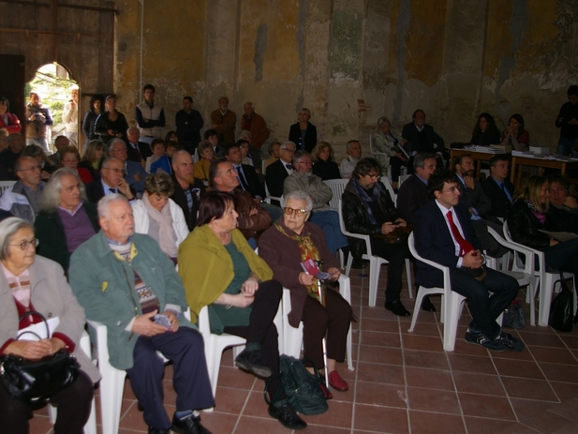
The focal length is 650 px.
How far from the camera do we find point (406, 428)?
11.5 ft

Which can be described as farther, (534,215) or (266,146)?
(266,146)

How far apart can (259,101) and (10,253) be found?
8.53m

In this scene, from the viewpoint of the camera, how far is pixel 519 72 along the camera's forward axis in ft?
33.2

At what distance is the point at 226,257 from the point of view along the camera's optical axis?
373 centimetres

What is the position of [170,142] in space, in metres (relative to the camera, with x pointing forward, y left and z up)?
(7.25, 1.34, 0.84)

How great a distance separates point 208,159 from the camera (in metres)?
7.02

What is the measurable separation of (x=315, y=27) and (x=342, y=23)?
46 cm

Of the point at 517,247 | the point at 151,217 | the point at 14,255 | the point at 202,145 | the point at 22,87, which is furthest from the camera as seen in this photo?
the point at 22,87

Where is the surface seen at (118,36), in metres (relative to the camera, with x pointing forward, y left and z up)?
(10.54, 2.82, 2.99)

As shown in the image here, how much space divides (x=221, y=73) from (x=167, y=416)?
912 cm

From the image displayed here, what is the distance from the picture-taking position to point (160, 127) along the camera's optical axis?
10684 millimetres

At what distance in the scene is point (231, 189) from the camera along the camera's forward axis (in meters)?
5.06

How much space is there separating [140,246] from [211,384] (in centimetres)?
84

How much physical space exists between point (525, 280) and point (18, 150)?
5.19 m

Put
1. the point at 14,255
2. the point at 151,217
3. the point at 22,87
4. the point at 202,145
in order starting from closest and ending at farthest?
the point at 14,255
the point at 151,217
the point at 202,145
the point at 22,87

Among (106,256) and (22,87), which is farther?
(22,87)

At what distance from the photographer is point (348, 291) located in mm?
4254

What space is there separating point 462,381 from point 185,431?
1811 mm

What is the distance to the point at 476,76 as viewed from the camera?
34.7 feet

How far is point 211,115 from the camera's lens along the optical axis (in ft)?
36.7

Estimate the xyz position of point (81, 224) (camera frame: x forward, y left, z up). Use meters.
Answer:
(4.15, 1.34, -0.05)
